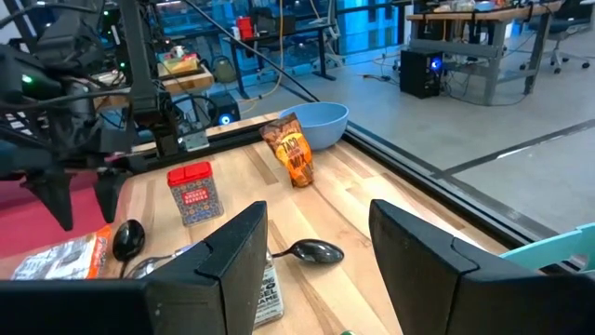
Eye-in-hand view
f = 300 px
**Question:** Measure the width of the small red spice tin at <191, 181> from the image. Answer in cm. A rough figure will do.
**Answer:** 6 cm.

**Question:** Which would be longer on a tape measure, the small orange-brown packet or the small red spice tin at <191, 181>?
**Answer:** The small orange-brown packet.

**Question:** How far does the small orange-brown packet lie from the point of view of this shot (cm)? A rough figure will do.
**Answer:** 51 cm.

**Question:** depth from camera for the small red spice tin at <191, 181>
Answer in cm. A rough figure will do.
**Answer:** 44 cm.

